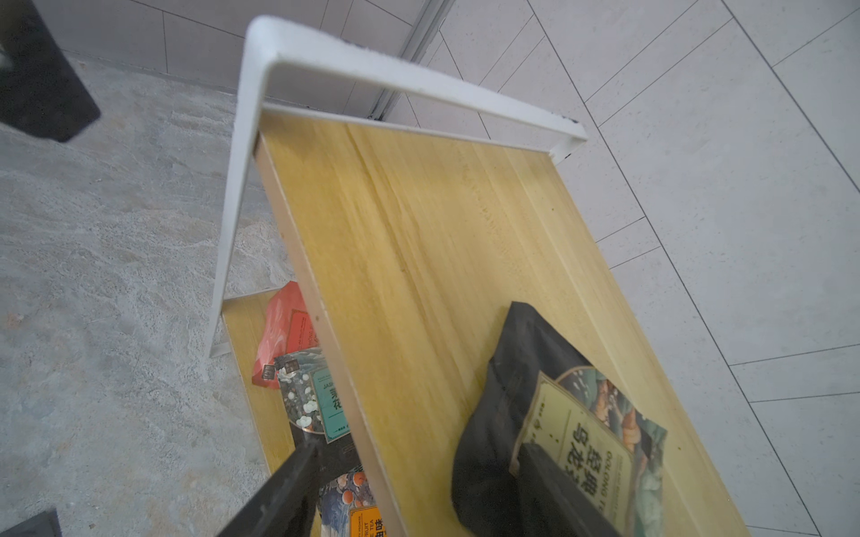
After a top-bottom mirror of this image, would the part of the red tea bag near (288, 336) sit in the right or left half?

left

To grab the beige label near (562, 428), should the gripper move toward the left or right side of the image?

right

Suppose the red tea bag near (288, 336) gets flicked horizontally so it leaves the picture as soon as possible. Does it go right or left?

left

In a left-right flipped copy of this image, is the beige label near (562, 428) to the right or left of the gripper?

left

